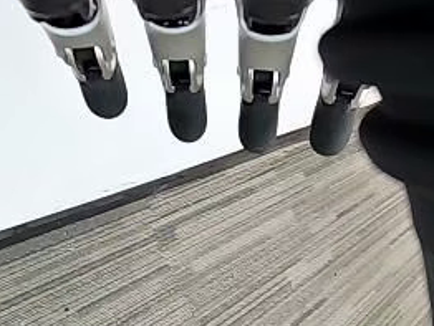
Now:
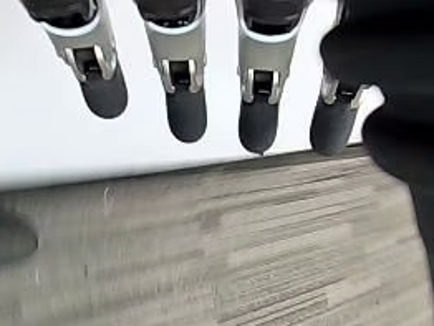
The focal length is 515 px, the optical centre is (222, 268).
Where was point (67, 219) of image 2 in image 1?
[36, 269]
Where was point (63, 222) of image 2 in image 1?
[33, 273]
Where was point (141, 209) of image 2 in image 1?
[101, 243]
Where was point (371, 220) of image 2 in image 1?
[309, 203]
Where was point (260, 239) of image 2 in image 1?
[215, 242]
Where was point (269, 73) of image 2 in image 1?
on the gripper
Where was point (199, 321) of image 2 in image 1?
out of view
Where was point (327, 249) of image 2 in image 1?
[275, 236]
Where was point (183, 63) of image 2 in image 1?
on the gripper
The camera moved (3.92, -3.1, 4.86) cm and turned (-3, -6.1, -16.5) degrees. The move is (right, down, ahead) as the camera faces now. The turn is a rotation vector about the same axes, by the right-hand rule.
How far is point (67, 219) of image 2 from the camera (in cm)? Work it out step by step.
In image 1: (36, 269)
Lens distortion: small
Corrected for the turn = (36, 269) rotated by (3, 6.1, 16.5) degrees = (106, 199)
Disparity in x = 106 - 67 = 39 px
Pixels from centre = 106 - 222 = -116 px
Depth = (focal length × move right - pixels from centre × move ahead) / disparity = (515 × 3.92 - (-116) × 4.86) / 39 = (2018.8 - (-563.76)) / 39 = 2582.56 / 39 = 66.2 cm
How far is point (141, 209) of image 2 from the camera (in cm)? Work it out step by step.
In image 1: (101, 243)
Lens distortion: small
Corrected for the turn = (101, 243) rotated by (3, 6.1, 16.5) degrees = (172, 192)
Disparity in x = 172 - 141 = 31 px
Pixels from centre = 172 - 222 = -50 px
Depth = (focal length × move right - pixels from centre × move ahead) / disparity = (515 × 3.92 - (-50) × 4.86) / 31 = (2018.8 - (-243)) / 31 = 2261.8 / 31 = 73.0 cm
